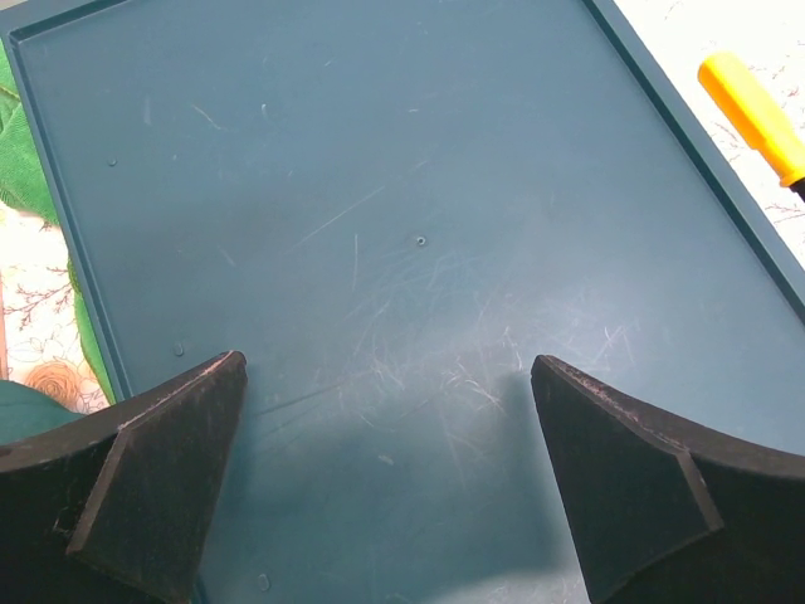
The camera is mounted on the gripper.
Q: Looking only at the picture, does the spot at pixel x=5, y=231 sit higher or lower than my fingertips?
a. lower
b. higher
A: b.
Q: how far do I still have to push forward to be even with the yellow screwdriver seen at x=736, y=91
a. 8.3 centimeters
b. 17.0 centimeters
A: b.
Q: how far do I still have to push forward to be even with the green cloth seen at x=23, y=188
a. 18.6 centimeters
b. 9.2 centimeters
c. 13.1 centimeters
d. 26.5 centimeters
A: a.
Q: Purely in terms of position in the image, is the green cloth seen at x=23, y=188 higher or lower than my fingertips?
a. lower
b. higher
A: b.
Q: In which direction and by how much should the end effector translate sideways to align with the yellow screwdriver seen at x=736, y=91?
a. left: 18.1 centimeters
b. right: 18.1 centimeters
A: b.
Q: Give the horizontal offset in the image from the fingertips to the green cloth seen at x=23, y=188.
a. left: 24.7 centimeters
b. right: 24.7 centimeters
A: a.
